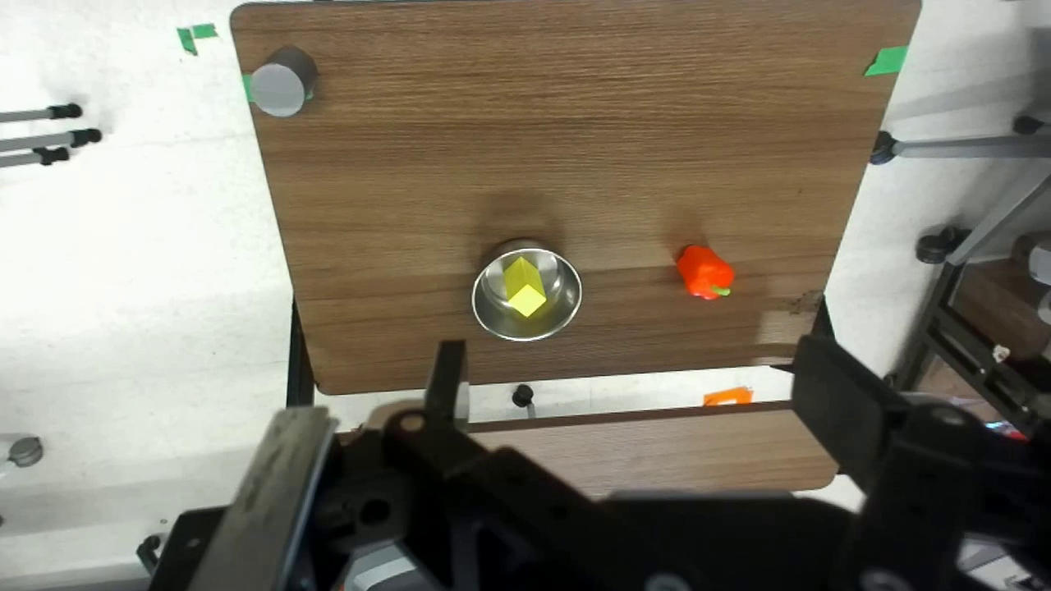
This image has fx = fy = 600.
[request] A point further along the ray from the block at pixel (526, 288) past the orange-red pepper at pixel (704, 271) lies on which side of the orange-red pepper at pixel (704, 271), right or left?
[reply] right
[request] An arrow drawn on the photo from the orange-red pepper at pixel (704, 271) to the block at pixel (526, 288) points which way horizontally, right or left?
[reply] left
